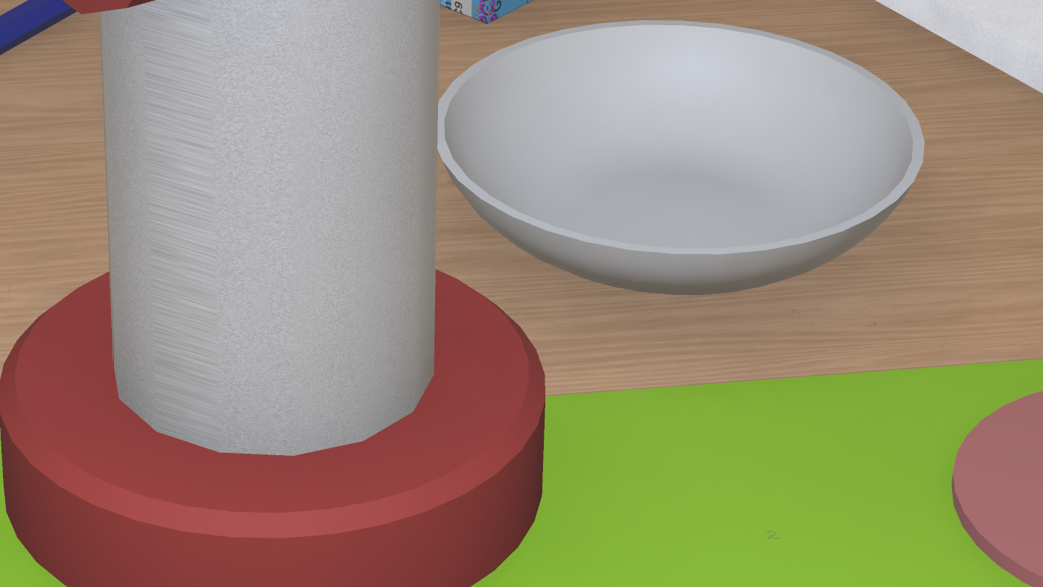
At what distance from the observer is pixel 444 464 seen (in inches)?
31.60

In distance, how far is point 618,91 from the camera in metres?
1.001

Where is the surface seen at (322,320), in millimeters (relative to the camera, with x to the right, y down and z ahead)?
(-44, 6, 789)

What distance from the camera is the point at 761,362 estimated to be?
91.0 cm

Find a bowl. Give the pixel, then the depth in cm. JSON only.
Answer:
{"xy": [678, 153], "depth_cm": 99.4}

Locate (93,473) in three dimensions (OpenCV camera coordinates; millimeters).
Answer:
(-96, 40, 796)

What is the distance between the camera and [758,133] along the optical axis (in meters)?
0.994

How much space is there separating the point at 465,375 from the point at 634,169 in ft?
0.547

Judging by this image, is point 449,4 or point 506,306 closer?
point 506,306

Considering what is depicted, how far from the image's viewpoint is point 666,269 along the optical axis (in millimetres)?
899

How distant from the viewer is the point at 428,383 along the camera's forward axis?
831 mm

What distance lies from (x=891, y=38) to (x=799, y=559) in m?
0.275

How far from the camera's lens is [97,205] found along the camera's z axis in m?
0.970

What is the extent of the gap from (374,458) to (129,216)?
0.255ft

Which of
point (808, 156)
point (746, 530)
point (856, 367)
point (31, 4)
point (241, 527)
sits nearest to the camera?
point (241, 527)

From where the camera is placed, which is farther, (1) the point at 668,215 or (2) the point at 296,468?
(1) the point at 668,215

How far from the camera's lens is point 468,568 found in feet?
2.665

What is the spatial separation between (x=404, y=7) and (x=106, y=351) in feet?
0.423
